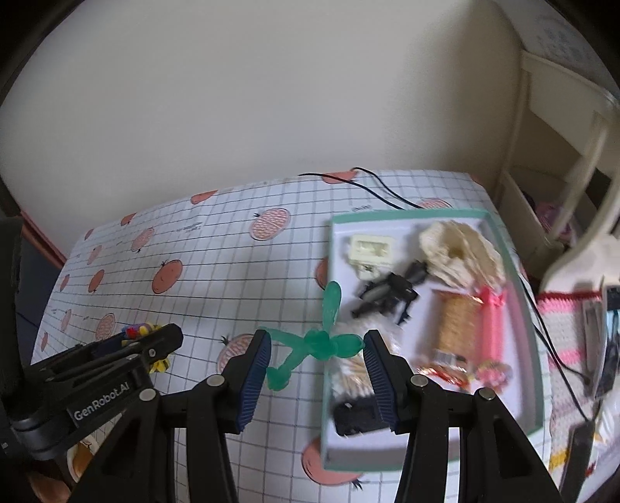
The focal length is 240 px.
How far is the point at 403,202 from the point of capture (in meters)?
0.350

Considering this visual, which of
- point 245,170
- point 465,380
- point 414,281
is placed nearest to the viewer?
point 465,380

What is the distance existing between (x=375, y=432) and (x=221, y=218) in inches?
16.09

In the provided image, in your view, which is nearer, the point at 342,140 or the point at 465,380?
the point at 465,380

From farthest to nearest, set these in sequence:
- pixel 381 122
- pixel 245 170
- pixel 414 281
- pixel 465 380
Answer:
pixel 245 170 → pixel 381 122 → pixel 414 281 → pixel 465 380

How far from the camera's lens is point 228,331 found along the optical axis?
279 mm

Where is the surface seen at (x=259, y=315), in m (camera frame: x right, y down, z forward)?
(-0.064, 0.061, 0.286)

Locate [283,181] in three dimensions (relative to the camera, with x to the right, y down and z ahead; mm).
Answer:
(-56, -165, 439)

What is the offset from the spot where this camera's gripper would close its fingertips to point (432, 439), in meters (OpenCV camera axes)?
(0.033, 0.013, -0.081)

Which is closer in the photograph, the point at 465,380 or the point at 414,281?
the point at 465,380

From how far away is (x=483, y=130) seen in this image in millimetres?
305

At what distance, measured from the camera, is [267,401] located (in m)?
0.217

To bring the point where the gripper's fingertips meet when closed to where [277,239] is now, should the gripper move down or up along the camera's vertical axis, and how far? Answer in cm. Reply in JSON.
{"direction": "up", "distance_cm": 7.7}

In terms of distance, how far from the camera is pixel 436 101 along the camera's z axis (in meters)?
0.292

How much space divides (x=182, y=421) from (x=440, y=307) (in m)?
0.260

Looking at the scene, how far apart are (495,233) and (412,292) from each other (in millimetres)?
159

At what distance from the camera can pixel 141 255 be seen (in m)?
0.409

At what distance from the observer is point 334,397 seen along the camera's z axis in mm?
201

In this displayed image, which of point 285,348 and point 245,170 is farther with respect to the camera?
point 245,170

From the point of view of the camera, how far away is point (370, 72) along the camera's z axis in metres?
0.274

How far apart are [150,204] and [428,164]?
0.692 metres

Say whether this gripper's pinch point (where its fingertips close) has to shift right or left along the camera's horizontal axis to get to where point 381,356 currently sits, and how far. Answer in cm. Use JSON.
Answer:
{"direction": "right", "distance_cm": 2.8}

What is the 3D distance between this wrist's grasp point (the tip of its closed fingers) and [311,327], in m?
0.142

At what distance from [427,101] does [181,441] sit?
59.7cm

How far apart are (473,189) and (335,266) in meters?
0.304

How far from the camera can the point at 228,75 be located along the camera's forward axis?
28.5 centimetres

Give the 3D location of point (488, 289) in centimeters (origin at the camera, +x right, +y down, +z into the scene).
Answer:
(19.7, 2.6, 21.2)
